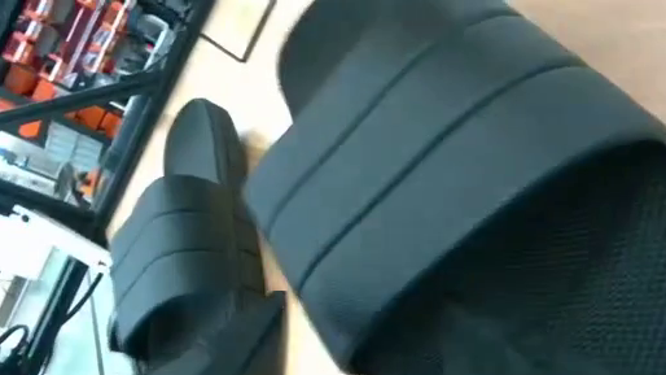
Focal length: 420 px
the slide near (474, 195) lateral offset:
1.0 in to the right
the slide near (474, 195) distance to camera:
3.9 in
